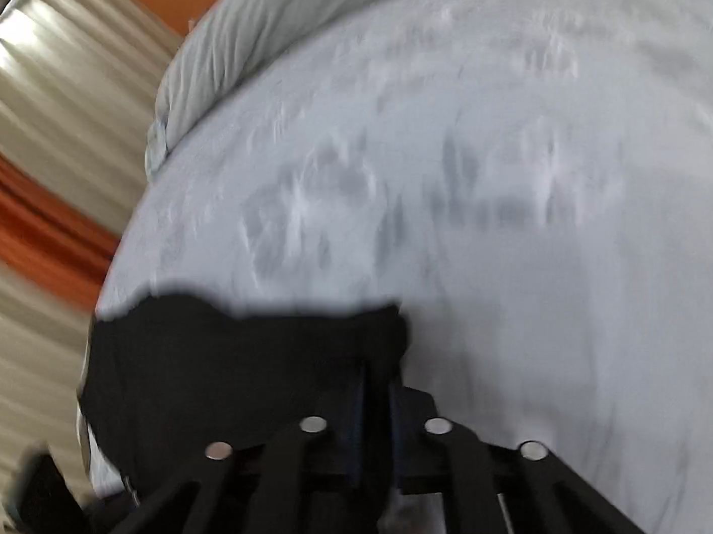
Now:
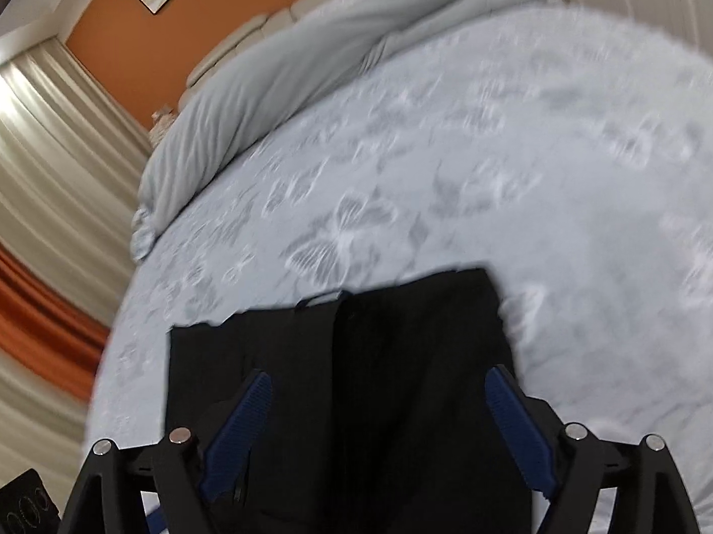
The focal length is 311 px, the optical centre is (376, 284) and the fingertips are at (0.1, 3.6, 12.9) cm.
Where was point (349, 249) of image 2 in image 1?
[299, 227]
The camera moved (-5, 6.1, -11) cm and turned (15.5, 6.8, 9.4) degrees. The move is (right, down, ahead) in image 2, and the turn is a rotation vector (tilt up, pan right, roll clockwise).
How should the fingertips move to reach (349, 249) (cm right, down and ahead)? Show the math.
Match in image 1: (299, 227)
Lens distortion: small
Without the rotation = (299, 227) rotated by (-15.5, -6.8, -9.4) degrees = (257, 328)
Parallax in x = 257 - 349 = -92 px
Pixels from centre = 257 - 376 = -119 px
Depth = (focal length * move right - pixels from centre * move ahead) / parallax = (311 * (-5) - (-119) * (-11)) / (-92) = (-1555 - 1309) / (-92) = -2864 / (-92) = 31.1 cm
Right of the camera = (x - centre x) * depth / focal length = (349 - 376) * 31.1 / 311 = -2.7 cm
Down from the camera = (y - centre y) * depth / focal length = (249 - 284) * 31.1 / 311 = -3.5 cm
From the fingertips = (right, down, depth) - fingertips = (-2.7, -3.5, 31.1) - (0.1, 3.6, 12.9) = (-2.8, -7.1, 18.2) cm
Would the fingertips close on that exact spot? no
